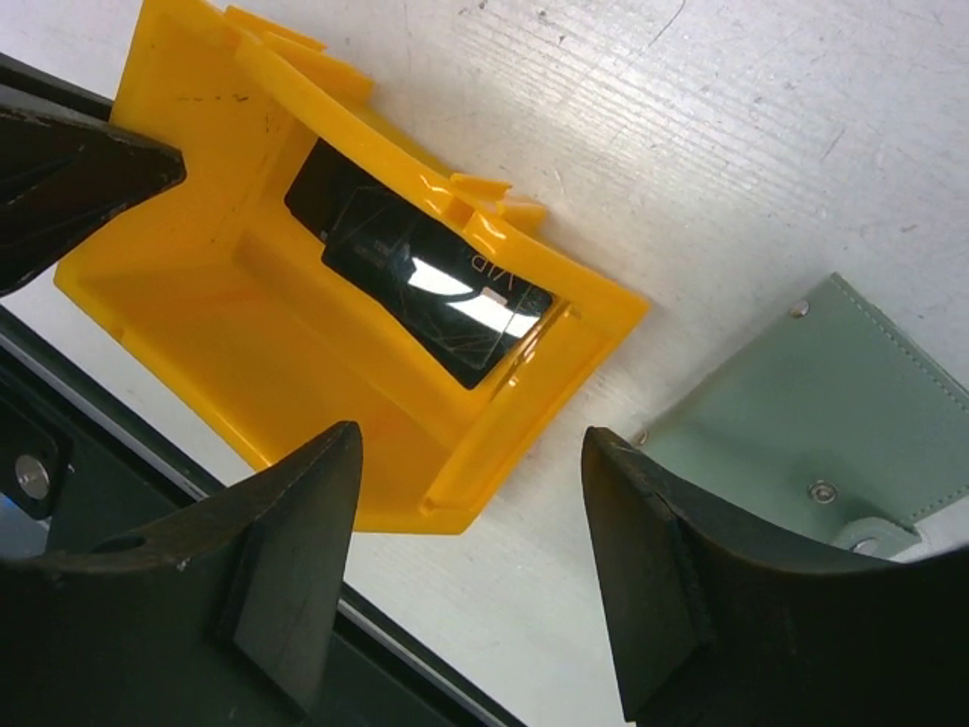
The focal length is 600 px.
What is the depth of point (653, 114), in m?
0.208
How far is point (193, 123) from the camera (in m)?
0.211
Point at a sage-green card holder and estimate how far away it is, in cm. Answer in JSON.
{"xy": [818, 417], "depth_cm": 19.9}
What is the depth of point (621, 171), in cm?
21.6
